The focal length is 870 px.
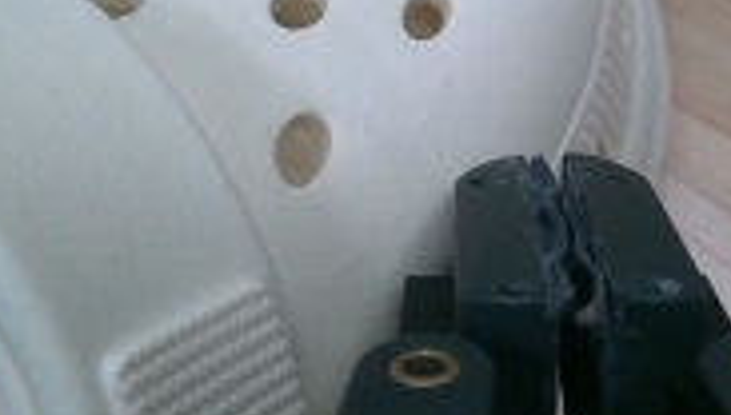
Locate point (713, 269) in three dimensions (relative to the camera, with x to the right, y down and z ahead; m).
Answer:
(0.062, 0.011, 0.148)

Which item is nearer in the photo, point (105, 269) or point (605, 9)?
point (105, 269)

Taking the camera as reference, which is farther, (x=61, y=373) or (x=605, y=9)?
(x=605, y=9)

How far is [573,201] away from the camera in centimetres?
9.4

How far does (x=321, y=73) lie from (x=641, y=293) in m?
0.040

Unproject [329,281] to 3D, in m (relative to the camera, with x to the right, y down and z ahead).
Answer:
(-0.003, 0.007, 0.089)

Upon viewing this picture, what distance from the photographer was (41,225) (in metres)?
0.069

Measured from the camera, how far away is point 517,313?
7.5 cm

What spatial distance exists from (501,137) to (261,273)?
0.123ft

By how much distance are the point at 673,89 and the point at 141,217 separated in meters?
0.123

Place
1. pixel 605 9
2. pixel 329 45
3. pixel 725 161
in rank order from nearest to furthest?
pixel 329 45 < pixel 605 9 < pixel 725 161

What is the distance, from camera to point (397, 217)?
0.308 feet

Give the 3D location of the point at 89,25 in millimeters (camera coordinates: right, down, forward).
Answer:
(-23, -15, 76)

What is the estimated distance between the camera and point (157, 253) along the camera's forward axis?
7.4 cm

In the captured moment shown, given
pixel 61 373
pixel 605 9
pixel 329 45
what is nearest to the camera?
pixel 61 373

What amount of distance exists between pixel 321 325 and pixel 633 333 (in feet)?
0.102

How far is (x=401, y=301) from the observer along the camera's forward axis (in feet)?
0.306

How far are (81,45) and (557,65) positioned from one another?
2.32 inches

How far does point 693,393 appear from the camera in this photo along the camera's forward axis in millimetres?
68

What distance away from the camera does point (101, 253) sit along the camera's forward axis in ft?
0.233

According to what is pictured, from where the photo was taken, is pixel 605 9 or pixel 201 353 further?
pixel 605 9

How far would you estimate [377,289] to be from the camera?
3.63 inches

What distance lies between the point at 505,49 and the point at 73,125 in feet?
0.168
